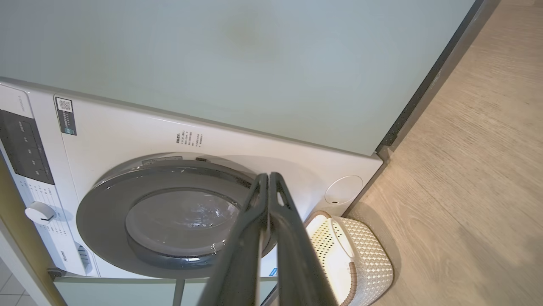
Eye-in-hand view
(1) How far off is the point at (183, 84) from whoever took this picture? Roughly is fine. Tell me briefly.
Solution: Its depth is about 0.33 m.
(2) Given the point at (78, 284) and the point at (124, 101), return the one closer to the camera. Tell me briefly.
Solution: That would be the point at (124, 101).
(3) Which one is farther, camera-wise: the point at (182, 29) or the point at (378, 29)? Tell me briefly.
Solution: The point at (378, 29), it's more distant.
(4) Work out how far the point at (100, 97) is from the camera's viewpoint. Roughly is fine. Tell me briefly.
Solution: Roughly 0.31 m.
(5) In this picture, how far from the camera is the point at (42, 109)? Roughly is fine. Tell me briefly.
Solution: Maybe 0.30 m.
